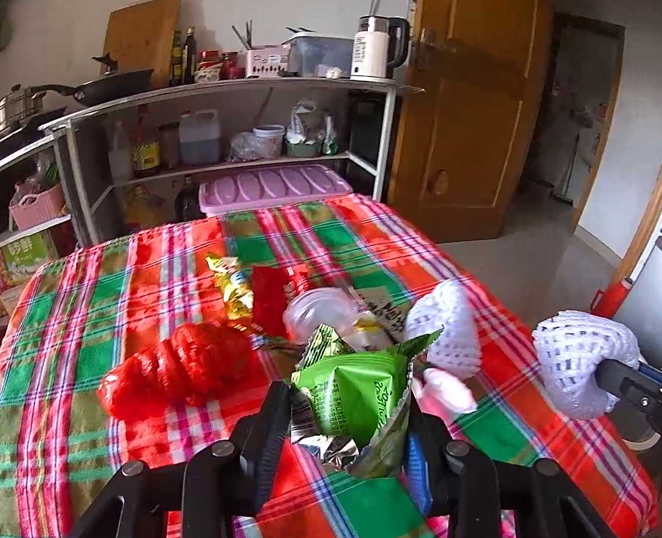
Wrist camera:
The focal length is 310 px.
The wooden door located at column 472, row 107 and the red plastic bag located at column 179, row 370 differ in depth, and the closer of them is the red plastic bag.
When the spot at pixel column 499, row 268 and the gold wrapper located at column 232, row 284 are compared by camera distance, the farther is the spot at pixel column 499, row 268.
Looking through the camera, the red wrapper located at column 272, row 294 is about 28.5 centimetres away.
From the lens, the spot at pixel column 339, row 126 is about 127.2 centimetres away.
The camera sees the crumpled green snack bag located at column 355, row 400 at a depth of 9.6 centimetres.
